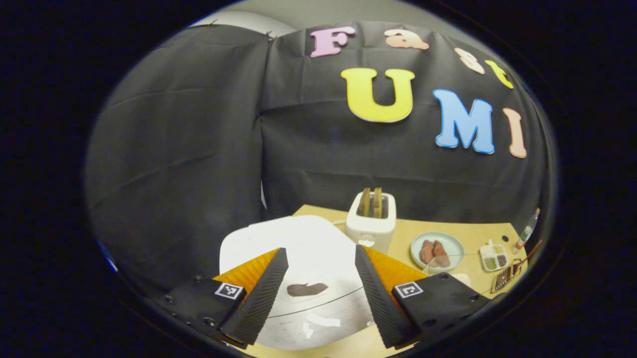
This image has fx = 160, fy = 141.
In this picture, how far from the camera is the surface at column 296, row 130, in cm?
Roughly 78 cm.
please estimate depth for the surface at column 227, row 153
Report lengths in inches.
That's 29 in.
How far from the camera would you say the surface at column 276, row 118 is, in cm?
It's 80 cm away.
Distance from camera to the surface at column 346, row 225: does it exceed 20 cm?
Yes.
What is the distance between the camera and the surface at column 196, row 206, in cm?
Somewhere near 62 cm.
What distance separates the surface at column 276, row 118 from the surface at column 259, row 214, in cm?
It's about 69 cm.
